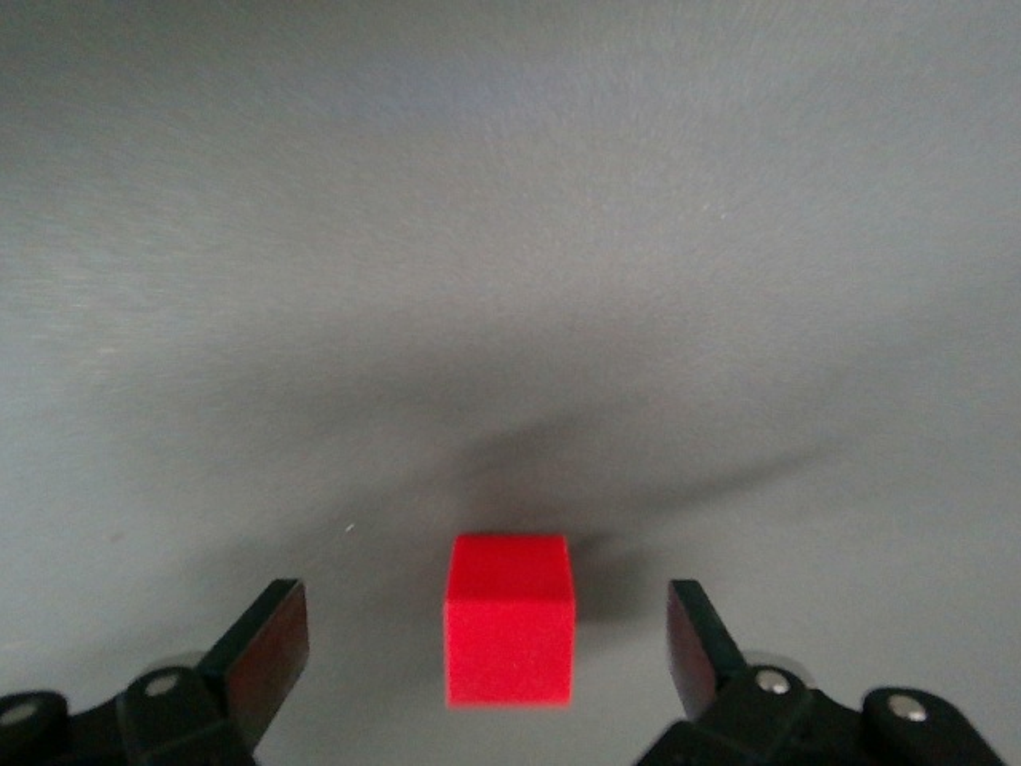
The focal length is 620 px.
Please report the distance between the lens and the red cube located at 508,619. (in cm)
It's 15.8 cm away.
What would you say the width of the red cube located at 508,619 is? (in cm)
About 3.3 cm across.
